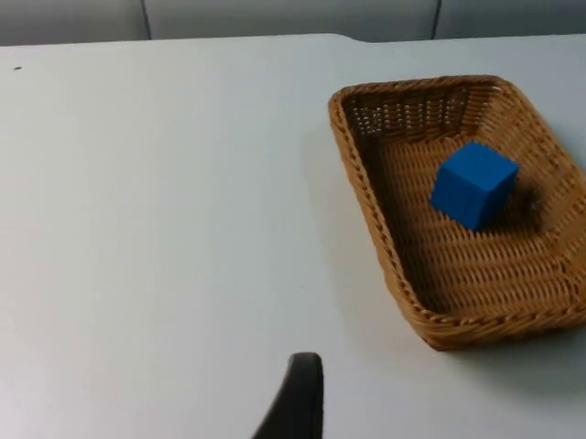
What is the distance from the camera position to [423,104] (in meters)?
0.59

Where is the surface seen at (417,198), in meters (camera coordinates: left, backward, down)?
(-0.119, -0.549, -0.030)

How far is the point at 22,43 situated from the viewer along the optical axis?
31.50 inches

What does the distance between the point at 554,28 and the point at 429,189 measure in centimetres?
44.5

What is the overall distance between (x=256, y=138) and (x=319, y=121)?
7.7 cm

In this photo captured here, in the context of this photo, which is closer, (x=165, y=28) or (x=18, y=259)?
(x=18, y=259)

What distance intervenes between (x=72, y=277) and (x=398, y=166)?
33.0 cm

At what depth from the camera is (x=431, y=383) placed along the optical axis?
16.91 inches

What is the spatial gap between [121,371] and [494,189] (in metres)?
0.34

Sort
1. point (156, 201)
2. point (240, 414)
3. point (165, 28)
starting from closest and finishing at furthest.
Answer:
1. point (240, 414)
2. point (156, 201)
3. point (165, 28)

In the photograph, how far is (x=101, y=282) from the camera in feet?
1.60

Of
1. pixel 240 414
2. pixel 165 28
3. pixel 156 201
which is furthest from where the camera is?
pixel 165 28

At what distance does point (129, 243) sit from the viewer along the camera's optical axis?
517mm

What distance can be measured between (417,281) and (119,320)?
25.1 centimetres

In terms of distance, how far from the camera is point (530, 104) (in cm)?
55.8

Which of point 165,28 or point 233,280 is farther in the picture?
point 165,28

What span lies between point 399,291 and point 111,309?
23.8cm

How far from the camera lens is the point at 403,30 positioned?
807mm

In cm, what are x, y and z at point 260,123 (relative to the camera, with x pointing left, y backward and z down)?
(4.1, -63.9, -12.2)

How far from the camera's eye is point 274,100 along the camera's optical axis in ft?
2.19

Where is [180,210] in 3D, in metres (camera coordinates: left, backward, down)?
(0.112, -0.546, -0.018)

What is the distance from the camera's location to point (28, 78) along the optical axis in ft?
2.26

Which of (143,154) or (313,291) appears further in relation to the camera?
(143,154)
